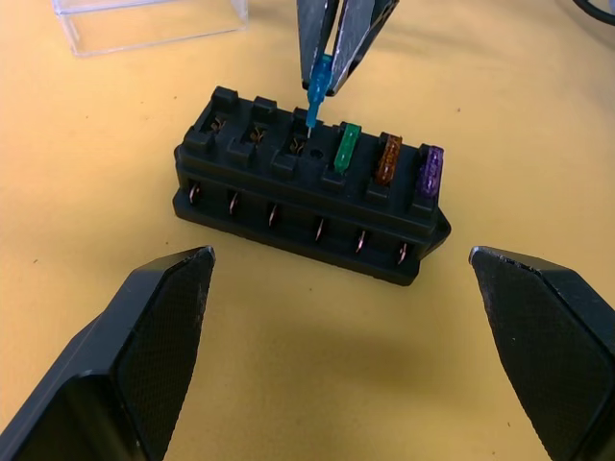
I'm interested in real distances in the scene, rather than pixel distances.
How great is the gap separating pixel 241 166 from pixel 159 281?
0.208ft

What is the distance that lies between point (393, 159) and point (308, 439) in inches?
3.60

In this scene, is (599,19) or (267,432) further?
(599,19)

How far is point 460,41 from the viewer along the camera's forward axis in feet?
0.752

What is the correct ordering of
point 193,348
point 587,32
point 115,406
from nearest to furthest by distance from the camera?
point 115,406 → point 193,348 → point 587,32

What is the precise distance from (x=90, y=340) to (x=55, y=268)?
3.14 inches

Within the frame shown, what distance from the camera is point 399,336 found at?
5.00 inches

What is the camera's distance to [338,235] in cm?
13.8

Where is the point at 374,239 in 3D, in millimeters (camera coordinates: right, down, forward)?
(23, 4, 133)

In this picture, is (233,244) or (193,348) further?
(233,244)

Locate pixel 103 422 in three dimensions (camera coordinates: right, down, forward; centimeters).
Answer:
(-3.2, 3.0, 5.7)

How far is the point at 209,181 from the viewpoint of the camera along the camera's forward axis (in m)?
0.130

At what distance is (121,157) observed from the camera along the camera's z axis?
0.152m

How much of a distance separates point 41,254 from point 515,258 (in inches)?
5.60

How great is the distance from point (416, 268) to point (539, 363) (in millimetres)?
64

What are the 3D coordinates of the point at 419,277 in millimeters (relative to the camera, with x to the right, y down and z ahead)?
(42, 18, 144)

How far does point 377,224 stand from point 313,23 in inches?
2.59

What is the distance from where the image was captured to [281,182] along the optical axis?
12.6 cm

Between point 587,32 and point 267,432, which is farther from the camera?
point 587,32

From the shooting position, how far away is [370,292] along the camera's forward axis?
13.8 cm

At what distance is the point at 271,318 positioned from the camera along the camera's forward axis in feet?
0.413

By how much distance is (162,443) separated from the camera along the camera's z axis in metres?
0.069

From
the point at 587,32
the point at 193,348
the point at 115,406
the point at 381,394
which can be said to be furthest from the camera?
the point at 587,32
